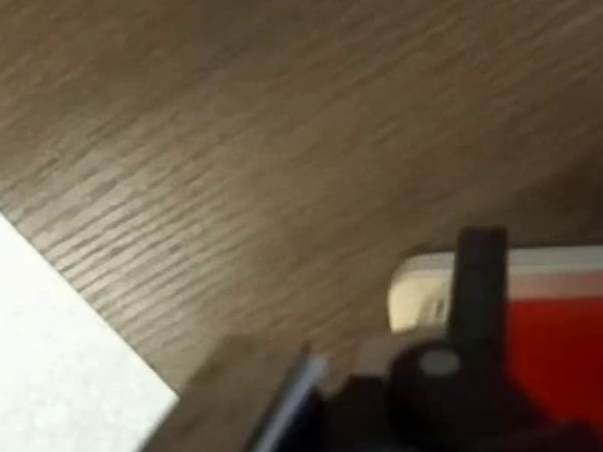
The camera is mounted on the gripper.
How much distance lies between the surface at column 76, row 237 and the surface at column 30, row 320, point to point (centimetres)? Somewhere around 100.7 centimetres.
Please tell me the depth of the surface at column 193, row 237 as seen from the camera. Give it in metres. 0.248 metres, roughly.
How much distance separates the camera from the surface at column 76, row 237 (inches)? Roughly 10.1 inches from the viewpoint.
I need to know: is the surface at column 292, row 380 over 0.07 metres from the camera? yes
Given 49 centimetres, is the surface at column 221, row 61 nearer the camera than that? yes
